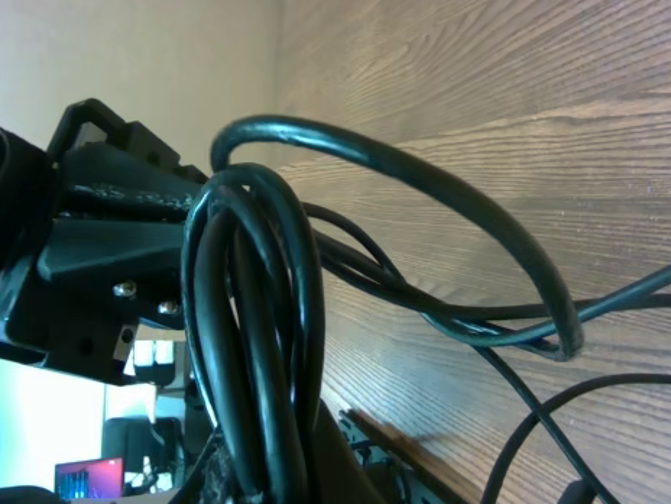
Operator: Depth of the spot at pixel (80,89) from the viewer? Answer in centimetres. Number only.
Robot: 84.4
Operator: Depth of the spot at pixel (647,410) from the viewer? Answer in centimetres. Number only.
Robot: 33.1
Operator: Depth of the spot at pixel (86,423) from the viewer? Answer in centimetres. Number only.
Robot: 360.6
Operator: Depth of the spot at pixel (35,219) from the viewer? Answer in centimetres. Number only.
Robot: 15.0
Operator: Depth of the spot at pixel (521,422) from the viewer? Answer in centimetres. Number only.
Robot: 41.9
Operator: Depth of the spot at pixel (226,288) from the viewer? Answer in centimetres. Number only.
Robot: 7.5
